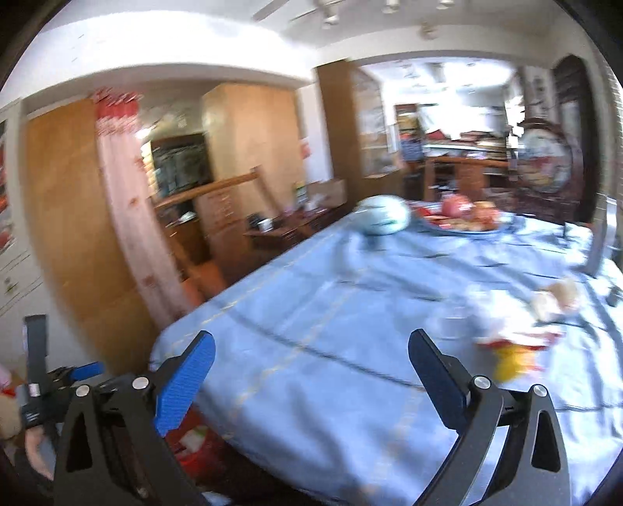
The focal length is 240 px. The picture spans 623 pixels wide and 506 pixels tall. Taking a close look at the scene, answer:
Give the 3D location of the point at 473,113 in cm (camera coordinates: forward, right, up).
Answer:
(324.3, 317.7, 300.2)

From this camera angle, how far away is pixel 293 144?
2404mm

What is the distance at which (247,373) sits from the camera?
0.252 meters

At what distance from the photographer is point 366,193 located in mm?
2460

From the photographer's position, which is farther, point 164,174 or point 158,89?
point 164,174

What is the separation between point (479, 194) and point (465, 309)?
114.0 centimetres

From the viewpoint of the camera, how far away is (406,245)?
1.769ft

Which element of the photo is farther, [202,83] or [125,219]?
[202,83]

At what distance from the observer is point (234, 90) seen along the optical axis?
5.350 feet

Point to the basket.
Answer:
(195, 440)

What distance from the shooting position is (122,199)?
1.125 meters

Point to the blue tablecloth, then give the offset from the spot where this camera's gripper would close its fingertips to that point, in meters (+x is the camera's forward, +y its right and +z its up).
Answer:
(331, 311), offset (0.227, 0.027, -0.033)

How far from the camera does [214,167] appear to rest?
2.013m

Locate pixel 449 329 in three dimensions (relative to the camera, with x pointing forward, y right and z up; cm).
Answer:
(27.9, 18.5, -8.6)

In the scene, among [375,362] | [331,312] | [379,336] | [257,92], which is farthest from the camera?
[257,92]

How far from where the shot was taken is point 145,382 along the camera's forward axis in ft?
0.206

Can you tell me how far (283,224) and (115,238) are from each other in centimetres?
141.3

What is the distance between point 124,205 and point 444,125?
5335 mm

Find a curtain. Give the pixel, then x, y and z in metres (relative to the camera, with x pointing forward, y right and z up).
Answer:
[132, 218], at (1.208, -1.157, 0.301)

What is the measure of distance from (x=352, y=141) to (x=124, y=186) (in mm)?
2141
